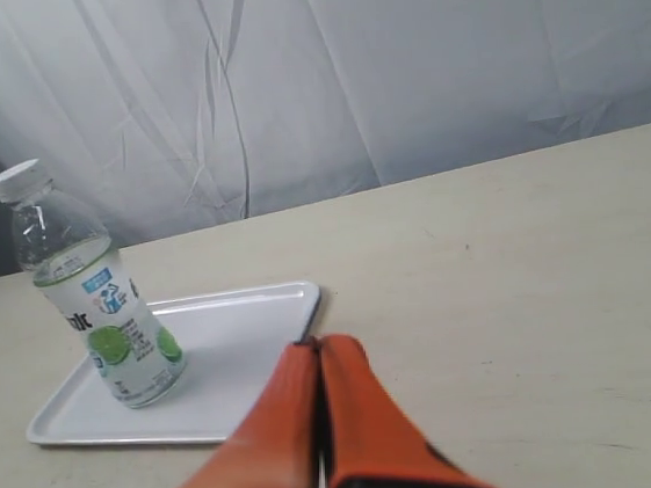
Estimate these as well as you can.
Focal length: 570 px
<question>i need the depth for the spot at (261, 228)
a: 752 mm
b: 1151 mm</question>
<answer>a</answer>
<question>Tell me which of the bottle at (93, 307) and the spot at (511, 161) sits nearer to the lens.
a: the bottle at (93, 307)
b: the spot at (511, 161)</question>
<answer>a</answer>
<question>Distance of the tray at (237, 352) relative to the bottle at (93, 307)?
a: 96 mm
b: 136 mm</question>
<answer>b</answer>
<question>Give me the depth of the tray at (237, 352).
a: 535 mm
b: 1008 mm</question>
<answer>a</answer>
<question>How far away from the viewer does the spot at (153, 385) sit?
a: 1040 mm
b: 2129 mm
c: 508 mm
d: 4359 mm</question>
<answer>c</answer>
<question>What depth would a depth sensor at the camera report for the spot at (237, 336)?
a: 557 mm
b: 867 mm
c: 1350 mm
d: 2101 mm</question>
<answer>a</answer>
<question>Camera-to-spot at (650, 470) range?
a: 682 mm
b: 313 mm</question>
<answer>b</answer>
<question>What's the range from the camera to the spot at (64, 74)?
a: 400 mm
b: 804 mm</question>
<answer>b</answer>
